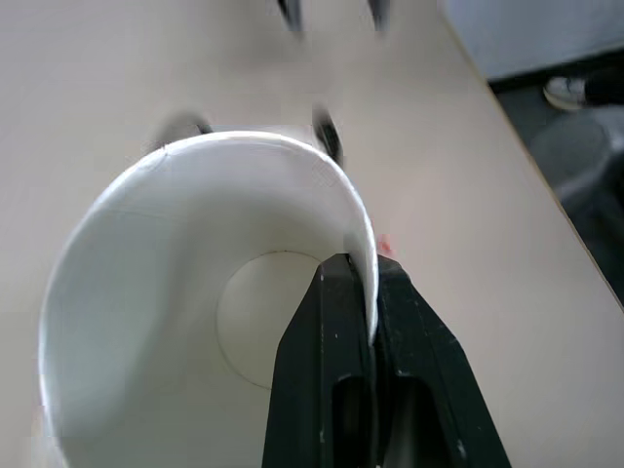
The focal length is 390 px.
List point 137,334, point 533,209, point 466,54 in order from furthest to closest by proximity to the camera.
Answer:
point 466,54 → point 533,209 → point 137,334

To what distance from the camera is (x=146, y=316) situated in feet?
0.319

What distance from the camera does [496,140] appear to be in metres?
0.299

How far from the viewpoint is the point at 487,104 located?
0.314 metres

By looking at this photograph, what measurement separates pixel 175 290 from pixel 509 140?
283mm

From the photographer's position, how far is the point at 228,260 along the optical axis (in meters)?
0.127

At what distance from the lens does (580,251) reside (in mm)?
255

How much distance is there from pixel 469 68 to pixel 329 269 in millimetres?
328

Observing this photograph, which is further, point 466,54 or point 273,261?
point 466,54

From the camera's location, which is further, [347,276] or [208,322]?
[208,322]

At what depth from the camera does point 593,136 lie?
0.408 m

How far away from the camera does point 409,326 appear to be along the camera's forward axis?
0.064 meters

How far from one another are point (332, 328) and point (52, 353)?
0.054 metres

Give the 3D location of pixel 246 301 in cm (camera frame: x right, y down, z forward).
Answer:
(-2.3, 2.2, 13.1)

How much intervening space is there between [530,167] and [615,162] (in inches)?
7.53

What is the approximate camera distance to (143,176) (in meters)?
0.076

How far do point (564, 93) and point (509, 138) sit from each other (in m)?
1.109

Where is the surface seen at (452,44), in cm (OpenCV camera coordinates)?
(12.7, -17.4, 34.5)

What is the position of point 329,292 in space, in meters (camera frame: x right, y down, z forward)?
(0.003, 0.010, 0.069)

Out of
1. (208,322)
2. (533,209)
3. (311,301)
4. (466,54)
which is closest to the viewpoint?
(311,301)

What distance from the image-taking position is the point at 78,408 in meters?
0.074
